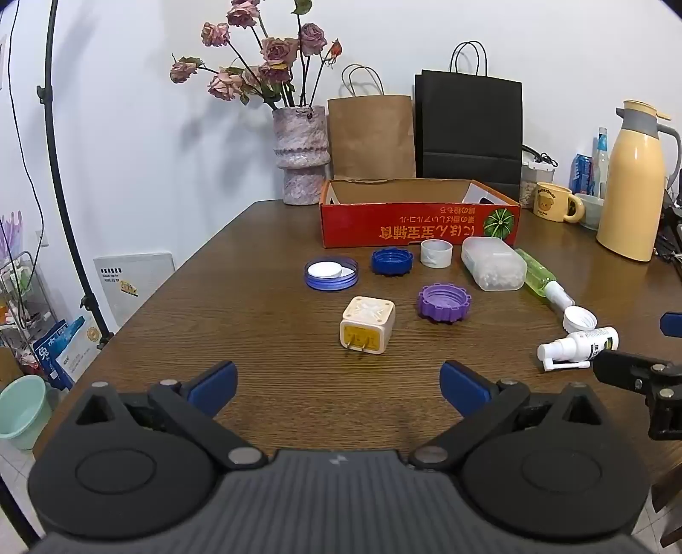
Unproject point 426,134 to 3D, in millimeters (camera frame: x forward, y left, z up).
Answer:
(664, -204, 351)

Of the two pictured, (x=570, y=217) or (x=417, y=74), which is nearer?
(x=570, y=217)

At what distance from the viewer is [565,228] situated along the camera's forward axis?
0.59 m

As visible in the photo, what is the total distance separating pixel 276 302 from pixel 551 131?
0.91 meters

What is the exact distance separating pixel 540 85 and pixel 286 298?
91.1 centimetres

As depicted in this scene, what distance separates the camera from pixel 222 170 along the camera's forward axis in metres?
0.86

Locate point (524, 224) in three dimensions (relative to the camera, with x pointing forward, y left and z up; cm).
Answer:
(60.8, -41.0, 13.2)

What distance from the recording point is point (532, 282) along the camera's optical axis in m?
0.35

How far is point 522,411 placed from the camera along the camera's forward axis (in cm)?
7.7

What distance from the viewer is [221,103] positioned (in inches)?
29.84

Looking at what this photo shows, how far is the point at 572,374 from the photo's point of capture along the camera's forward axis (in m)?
0.23

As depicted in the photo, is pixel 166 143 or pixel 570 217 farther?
pixel 166 143

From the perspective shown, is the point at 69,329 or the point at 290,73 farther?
the point at 69,329

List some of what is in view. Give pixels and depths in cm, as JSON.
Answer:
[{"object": "open red cardboard box", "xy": [420, 224], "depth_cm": 48.2}, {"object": "blue lid", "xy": [331, 274], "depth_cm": 38.4}, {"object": "plug adapter", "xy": [368, 325], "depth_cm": 26.8}]

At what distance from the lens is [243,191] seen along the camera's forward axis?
0.88 meters

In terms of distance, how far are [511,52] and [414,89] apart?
12.87 inches

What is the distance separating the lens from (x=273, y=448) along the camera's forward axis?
195mm

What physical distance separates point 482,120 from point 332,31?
1.492 feet
